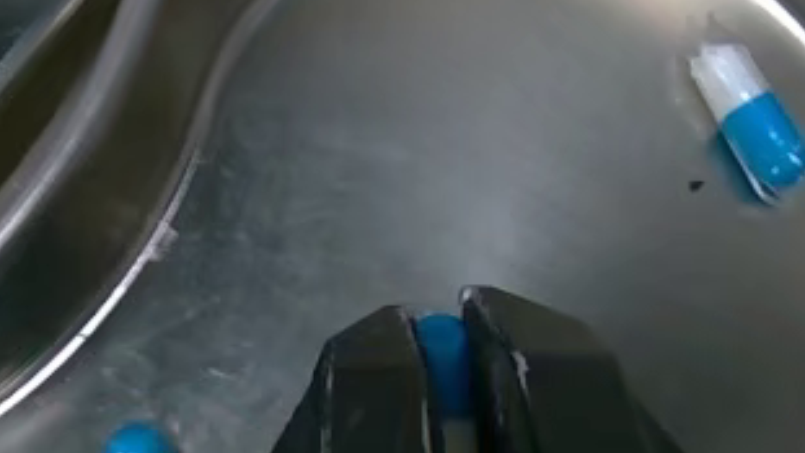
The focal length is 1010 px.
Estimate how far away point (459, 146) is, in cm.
12.9
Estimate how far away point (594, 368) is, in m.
0.080
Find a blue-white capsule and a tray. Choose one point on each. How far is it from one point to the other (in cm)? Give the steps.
Blue-white capsule: at (772, 154), depth ≈ 12.2 cm
Tray: at (386, 81), depth ≈ 13.1 cm
Difference across the image ≈ 4.8 cm
Depth difference = 13.1 − 12.2 = 0.9 cm
Total distance = √(difference across the image² + depth difference²) = √(4.8² + 0.9²) = 4.9 cm
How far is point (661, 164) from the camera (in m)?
0.128
